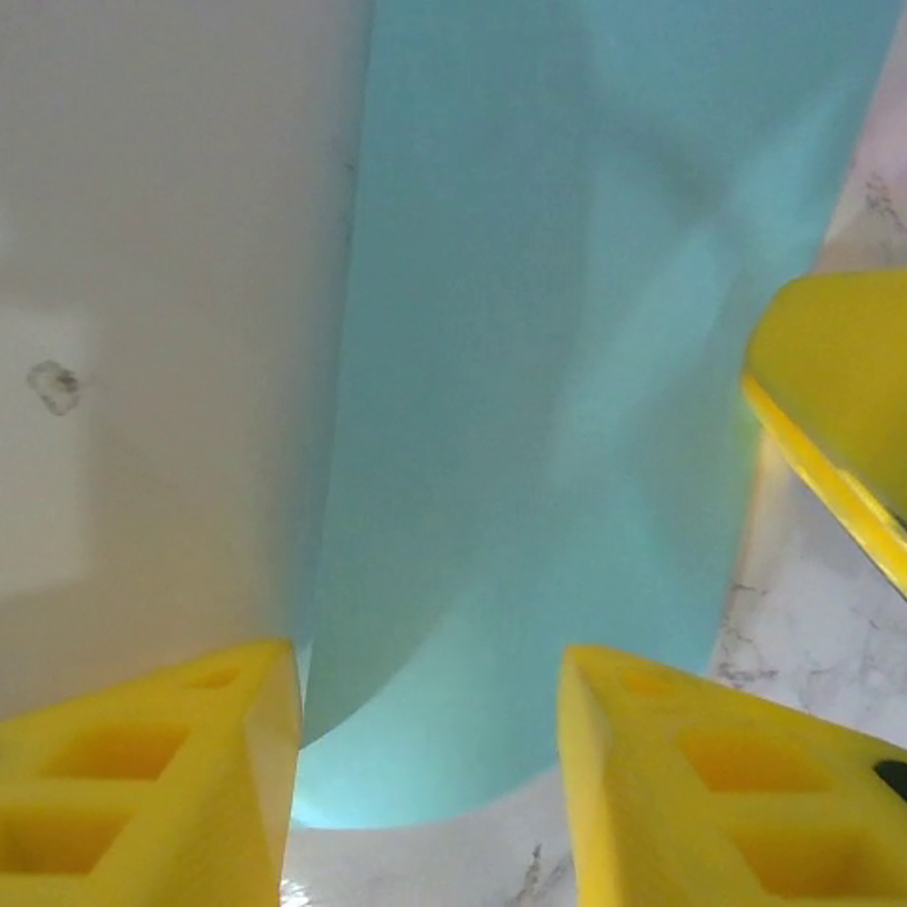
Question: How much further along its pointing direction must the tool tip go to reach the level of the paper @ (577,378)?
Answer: The paper @ (577,378): 3.3cm.

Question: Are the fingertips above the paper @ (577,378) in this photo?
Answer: No.

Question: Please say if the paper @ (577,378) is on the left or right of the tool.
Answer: I'd say right.

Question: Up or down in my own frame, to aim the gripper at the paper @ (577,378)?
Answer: You'd move up.

